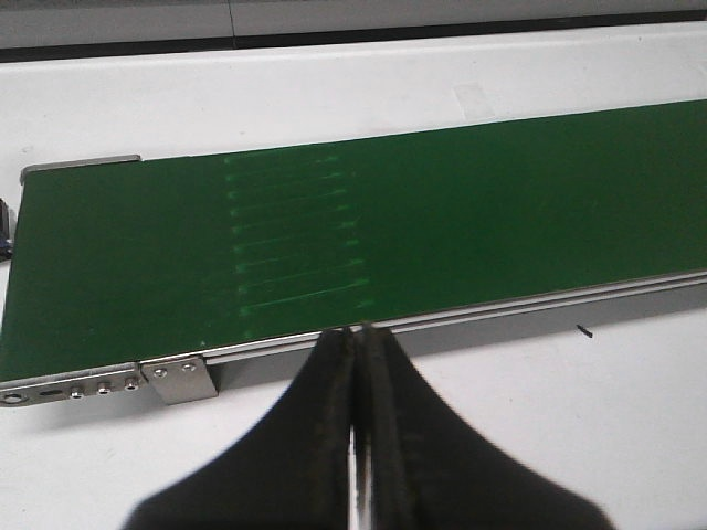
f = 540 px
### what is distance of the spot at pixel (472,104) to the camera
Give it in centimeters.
53.3 centimeters

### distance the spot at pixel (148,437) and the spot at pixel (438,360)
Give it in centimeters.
19.8 centimeters

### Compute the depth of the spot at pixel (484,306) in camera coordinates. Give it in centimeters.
33.5 centimeters

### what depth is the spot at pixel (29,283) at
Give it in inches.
12.8 inches

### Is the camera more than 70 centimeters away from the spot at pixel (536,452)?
no

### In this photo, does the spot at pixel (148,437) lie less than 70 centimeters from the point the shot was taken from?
yes

